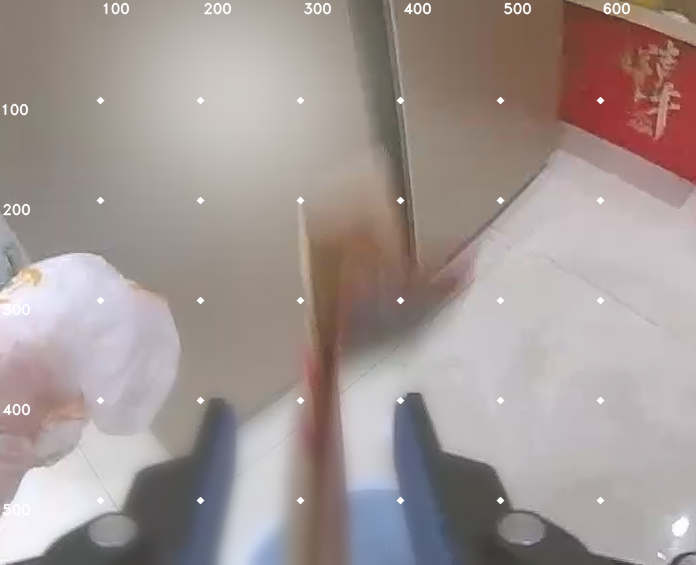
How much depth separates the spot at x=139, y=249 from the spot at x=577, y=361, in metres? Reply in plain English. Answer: Just about 0.284 m.
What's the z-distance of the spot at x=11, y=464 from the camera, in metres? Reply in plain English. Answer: It's 0.148 m away.
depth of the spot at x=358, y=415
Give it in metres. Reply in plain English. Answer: About 0.847 m.
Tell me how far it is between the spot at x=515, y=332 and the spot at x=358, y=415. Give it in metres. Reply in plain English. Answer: approx 0.274 m
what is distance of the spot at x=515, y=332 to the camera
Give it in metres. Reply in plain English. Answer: Roughly 0.908 m from the viewpoint.
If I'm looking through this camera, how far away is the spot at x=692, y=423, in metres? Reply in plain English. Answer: 0.755 m, roughly.
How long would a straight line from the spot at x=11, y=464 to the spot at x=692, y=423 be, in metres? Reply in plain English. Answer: That's roughly 0.861 m.
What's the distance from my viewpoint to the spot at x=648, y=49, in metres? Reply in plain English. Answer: 0.957 m, roughly.
